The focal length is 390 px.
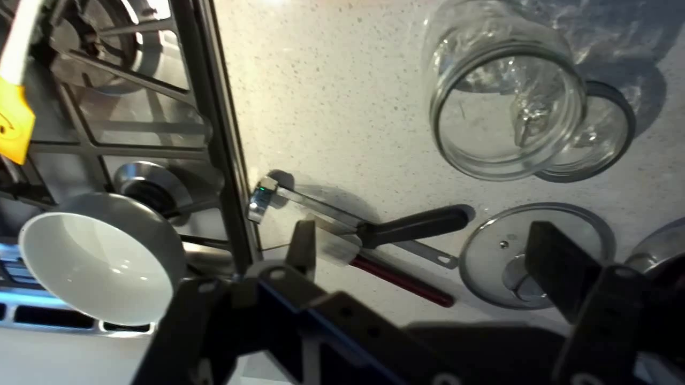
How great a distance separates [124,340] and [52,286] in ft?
0.762

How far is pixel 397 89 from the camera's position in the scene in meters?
0.389

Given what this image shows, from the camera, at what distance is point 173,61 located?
1.407 feet

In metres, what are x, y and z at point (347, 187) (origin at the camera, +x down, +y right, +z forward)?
(-0.008, 0.003, 0.464)

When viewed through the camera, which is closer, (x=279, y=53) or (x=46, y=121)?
(x=279, y=53)

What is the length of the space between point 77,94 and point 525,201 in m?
0.528

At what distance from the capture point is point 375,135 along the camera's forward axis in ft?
1.379

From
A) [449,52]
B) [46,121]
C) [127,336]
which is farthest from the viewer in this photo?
[127,336]

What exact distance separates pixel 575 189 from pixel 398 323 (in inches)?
12.40

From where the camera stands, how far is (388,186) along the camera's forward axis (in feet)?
1.498

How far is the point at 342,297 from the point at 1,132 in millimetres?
493

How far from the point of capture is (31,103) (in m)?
0.447

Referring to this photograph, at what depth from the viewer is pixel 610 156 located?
325 millimetres

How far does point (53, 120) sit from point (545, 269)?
0.532 m

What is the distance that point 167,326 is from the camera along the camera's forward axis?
0.303 ft

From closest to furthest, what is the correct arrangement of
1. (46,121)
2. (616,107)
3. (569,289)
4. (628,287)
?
1. (628,287)
2. (569,289)
3. (616,107)
4. (46,121)

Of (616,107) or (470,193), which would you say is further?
(470,193)

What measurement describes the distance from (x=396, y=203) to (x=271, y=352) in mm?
365

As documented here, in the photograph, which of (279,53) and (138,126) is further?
(138,126)

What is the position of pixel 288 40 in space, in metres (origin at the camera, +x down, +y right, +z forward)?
(-0.147, -0.054, 0.376)

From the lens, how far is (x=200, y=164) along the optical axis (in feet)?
1.606

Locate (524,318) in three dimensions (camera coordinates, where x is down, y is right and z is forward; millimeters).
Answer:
(175, 250, 551)

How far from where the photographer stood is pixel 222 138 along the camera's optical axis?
0.423 metres
